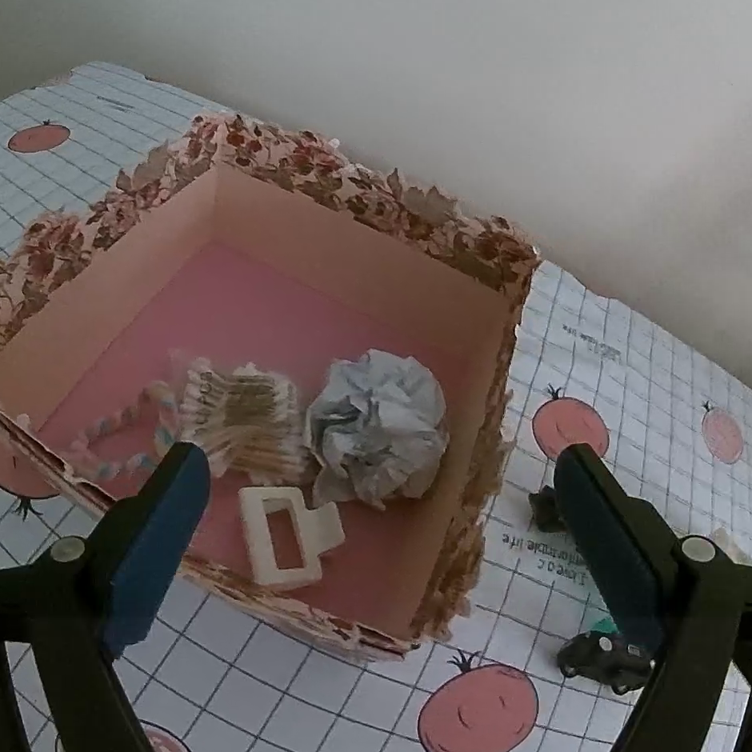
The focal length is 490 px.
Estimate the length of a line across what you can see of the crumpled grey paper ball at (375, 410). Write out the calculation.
Physical span: about 9.2 cm
Edge pixels: (371, 350), (383, 508)
Span in pixels = sqrt((383 - 371)^2 + (508 - 350)^2) = 158 px
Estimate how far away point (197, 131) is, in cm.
27.5
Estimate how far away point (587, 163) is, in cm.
46.4
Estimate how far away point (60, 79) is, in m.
0.50
